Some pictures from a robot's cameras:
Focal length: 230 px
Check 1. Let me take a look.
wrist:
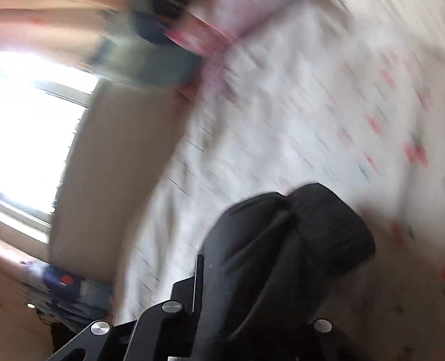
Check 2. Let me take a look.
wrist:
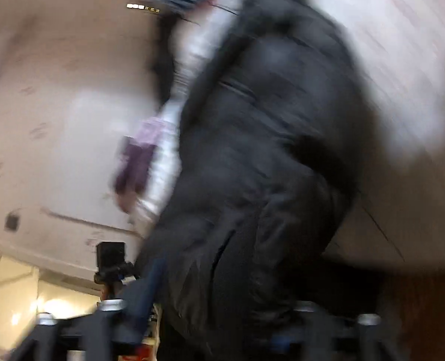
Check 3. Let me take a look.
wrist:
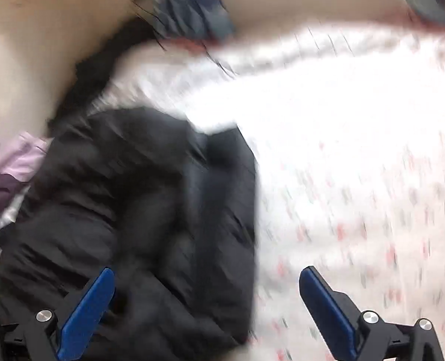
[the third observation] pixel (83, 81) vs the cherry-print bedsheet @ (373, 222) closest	The cherry-print bedsheet @ (373, 222)
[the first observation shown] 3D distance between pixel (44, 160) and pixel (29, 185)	17.6 cm
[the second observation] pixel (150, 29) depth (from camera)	129.2 cm
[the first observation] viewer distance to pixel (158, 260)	54.9 cm
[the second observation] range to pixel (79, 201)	106.1 cm
